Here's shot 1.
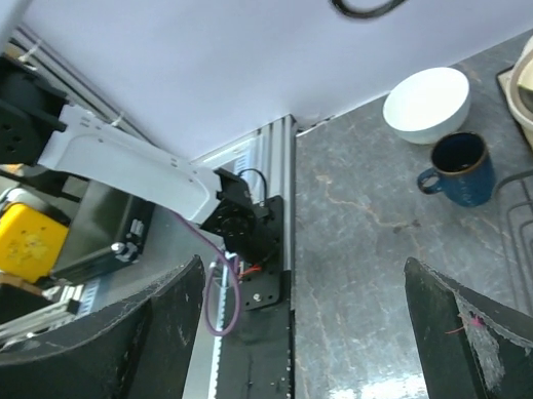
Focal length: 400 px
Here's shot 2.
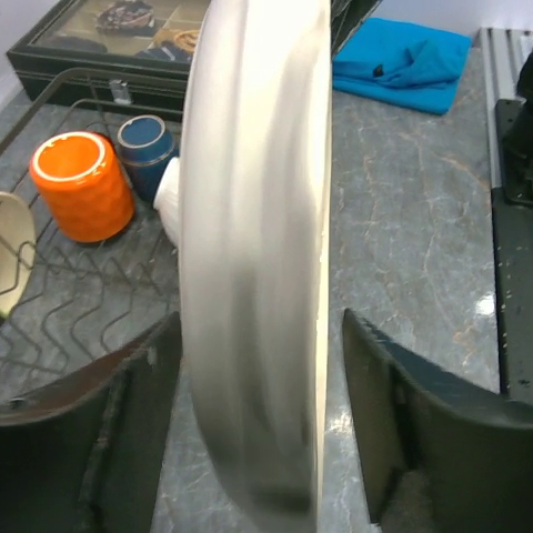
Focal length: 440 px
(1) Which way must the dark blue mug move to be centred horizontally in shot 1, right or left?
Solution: left
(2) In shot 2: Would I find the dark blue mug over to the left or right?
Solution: left
